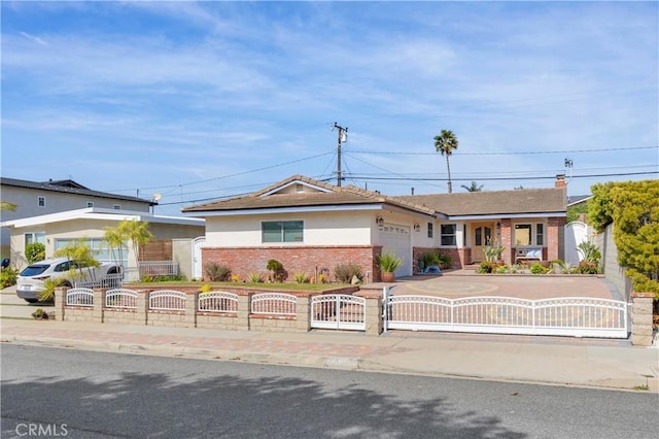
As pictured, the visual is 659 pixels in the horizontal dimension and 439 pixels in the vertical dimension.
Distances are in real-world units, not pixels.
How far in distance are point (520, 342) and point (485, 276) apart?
1210 cm

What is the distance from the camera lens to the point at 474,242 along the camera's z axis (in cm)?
3272

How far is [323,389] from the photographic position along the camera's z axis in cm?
848

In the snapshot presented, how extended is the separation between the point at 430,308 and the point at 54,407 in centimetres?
952

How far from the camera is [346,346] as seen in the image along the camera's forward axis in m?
11.7

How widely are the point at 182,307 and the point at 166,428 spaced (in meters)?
9.45

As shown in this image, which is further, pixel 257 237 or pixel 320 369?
pixel 257 237

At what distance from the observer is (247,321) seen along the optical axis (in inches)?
559

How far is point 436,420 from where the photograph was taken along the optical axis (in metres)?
6.69

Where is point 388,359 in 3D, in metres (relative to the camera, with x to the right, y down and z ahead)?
(1.12, 2.64, 10.45)

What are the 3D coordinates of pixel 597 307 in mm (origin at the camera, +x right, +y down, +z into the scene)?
(6058, 1988, 12469)

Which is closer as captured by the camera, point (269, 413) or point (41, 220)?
point (269, 413)

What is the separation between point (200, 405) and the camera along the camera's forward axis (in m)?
7.48

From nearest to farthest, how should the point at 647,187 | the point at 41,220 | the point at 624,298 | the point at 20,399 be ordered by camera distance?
1. the point at 20,399
2. the point at 647,187
3. the point at 624,298
4. the point at 41,220

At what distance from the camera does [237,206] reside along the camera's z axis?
2269cm

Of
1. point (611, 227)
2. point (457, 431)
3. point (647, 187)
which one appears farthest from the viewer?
point (611, 227)

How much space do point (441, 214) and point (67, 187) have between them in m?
31.0

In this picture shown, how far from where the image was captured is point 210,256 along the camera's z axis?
935 inches

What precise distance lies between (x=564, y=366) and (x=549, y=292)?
8.32 meters

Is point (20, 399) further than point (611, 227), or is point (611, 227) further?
point (611, 227)

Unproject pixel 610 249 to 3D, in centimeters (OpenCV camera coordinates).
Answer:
(948, 103, 1866)

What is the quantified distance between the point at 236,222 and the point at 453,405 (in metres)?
17.2

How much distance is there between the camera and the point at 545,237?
1152 inches
